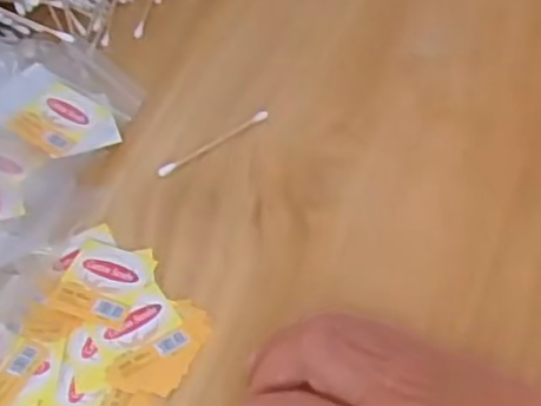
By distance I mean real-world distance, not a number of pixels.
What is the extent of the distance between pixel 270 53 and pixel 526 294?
22.1cm

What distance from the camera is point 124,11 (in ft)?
1.682

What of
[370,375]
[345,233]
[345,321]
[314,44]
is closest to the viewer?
[370,375]

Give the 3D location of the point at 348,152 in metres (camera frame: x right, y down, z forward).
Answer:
(0.044, -0.028, 0.426)

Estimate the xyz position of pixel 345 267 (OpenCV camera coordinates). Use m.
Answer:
(0.037, 0.031, 0.372)

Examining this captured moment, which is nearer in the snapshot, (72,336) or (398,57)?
(72,336)

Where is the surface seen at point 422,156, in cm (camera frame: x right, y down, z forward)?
(8.4, -2.6, 42.0)

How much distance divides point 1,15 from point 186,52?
12.0 centimetres

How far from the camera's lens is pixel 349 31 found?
19.28 inches

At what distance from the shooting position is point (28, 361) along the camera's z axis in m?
0.351

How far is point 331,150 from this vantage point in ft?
1.399

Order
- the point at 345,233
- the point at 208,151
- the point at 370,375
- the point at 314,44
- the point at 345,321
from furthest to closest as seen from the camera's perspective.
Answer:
1. the point at 314,44
2. the point at 208,151
3. the point at 345,233
4. the point at 345,321
5. the point at 370,375

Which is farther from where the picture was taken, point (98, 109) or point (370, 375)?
point (98, 109)

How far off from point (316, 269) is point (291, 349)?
79 millimetres

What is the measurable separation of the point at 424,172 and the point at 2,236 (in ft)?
0.724

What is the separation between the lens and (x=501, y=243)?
1.227 feet

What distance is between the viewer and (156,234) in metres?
0.390

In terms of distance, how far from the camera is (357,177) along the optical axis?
0.413 m

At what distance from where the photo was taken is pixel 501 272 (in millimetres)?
363

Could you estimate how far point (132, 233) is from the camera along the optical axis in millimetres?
391

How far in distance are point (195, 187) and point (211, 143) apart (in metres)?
0.035

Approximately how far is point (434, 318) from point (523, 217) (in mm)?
79

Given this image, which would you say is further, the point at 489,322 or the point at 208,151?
the point at 208,151
